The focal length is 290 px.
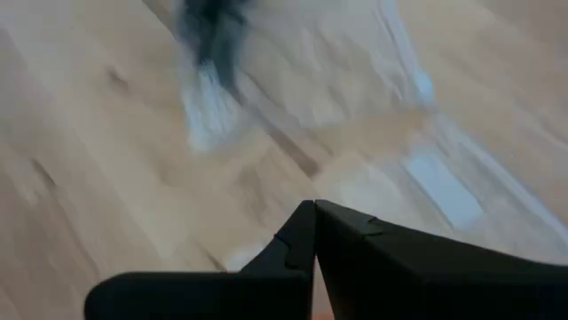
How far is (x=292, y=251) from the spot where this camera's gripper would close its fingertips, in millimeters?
45

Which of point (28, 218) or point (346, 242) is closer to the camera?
point (346, 242)

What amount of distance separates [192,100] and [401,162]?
0.445 feet

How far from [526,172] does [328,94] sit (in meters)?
0.121

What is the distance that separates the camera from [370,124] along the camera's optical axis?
17.5 cm

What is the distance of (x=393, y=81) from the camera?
0.184 meters

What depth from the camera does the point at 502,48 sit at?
0.618 ft

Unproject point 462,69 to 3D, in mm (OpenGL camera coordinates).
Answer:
(115, 60, -184)

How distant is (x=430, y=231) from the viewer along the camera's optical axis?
15.3 cm

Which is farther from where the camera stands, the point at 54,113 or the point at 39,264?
the point at 54,113

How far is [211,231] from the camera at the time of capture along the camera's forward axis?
159 mm

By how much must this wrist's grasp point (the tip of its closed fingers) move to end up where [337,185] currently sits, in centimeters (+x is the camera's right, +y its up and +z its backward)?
(1.9, 0.5, -5.5)

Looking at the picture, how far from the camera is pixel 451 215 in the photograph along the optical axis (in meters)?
0.155

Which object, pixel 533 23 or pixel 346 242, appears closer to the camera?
pixel 346 242

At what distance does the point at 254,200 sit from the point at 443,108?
12.8 cm

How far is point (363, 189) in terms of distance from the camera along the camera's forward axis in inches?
6.38

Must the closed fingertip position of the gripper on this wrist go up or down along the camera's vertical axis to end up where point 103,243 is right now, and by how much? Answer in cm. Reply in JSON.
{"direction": "down", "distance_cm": 2.7}

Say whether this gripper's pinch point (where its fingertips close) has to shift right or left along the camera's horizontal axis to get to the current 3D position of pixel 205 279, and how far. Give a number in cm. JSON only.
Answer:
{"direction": "left", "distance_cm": 2.0}

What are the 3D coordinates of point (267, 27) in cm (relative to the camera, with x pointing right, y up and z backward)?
(-1.3, 9.5, -20.2)

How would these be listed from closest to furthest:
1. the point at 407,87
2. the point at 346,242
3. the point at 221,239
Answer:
the point at 346,242 < the point at 221,239 < the point at 407,87

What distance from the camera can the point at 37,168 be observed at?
176 millimetres

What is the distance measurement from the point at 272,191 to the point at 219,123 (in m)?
0.055

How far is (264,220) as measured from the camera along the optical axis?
159mm

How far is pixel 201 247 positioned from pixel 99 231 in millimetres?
60

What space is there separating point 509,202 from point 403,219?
0.059m

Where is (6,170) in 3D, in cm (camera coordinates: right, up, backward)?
(-17.2, -0.5, -17.6)

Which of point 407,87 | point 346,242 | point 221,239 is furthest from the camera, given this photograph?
point 407,87
